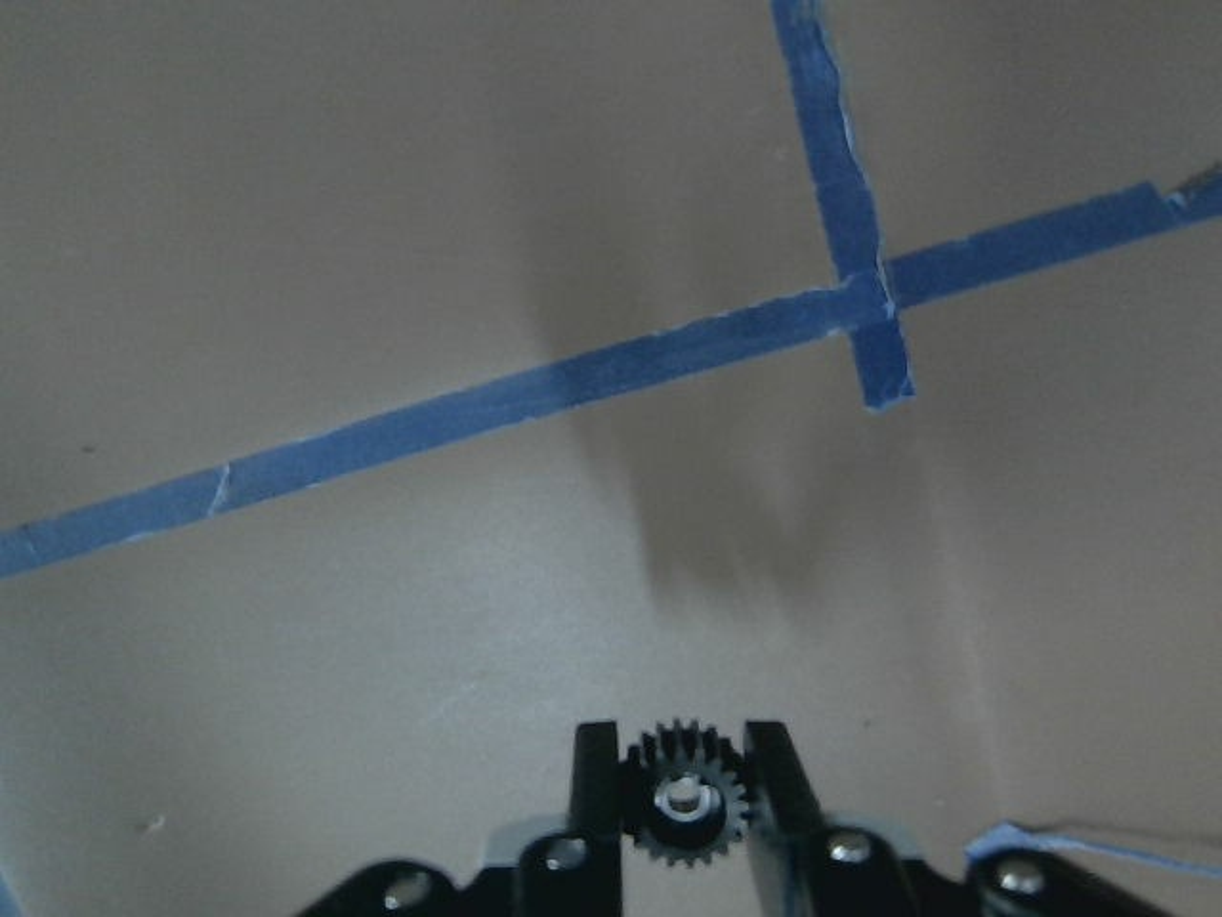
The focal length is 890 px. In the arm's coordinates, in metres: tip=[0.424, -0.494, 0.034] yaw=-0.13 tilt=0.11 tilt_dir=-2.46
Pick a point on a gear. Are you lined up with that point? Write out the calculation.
Gear: at (684, 793)
Spot straight below the gripper: (680, 778)
Gap right in the picture ≈ 0.001 m
Gap up in the picture ≈ -0.001 m
Picture right, in the arm's axes = (cos(yaw), sin(yaw)) = (cos(-0.13), sin(-0.13)) = (0.992, -0.130)
Picture up, in the arm's axes = (-sin(yaw), cos(yaw)) = (0.130, 0.992)
Move = gap right × picture right + gap up × picture up = 0.001 × (0.992, -0.130) + (-0.001) × (0.130, 0.992) = (0.001, -0.001) m
New position = tip + move = (0.424, -0.494) + (0.001, -0.001) = (0.425, -0.495) m
Distance to move = √(0.001² + (-0.001)²) = 0.001 m
Lined up (within 0.02 m)? 0.001 < 0.02, so yes
